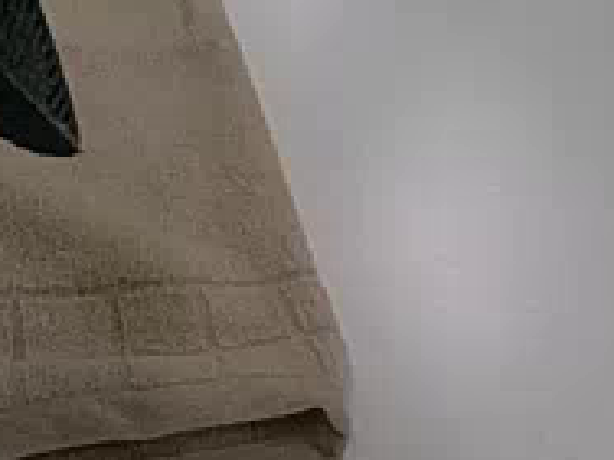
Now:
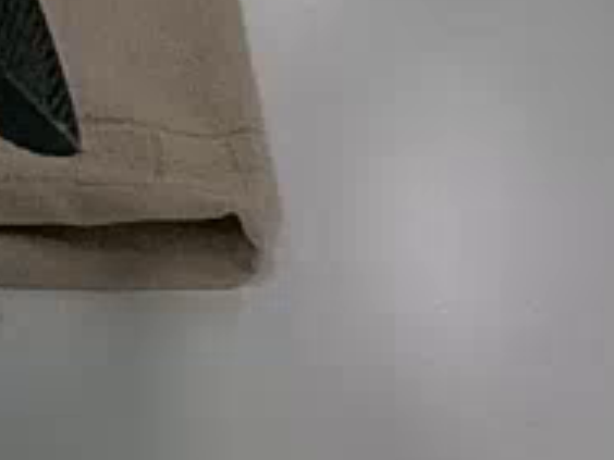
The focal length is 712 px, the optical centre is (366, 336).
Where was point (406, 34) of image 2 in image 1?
[409, 41]
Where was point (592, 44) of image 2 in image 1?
[598, 49]
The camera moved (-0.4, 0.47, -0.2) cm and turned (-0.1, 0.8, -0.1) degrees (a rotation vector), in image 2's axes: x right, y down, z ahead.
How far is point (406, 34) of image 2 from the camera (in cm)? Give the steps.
Same point in image 1: (409, 41)
Lens distortion: small
With the camera's turn undone = (409, 41) rotated by (0.1, -0.8, 0.1) degrees = (400, 40)
Parallax in x = 400 − 406 = -6 px, too small to triangulate
Depth by eye ≈ 41.7 cm
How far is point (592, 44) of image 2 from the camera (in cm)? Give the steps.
Same point in image 1: (598, 49)
Lens distortion: small
With the camera's turn undone = (598, 49) rotated by (0.1, -0.8, 0.1) degrees = (588, 49)
Parallax in y = 49 − 44 = 5 px, too small to triangulate
Depth by eye ≈ 49.0 cm
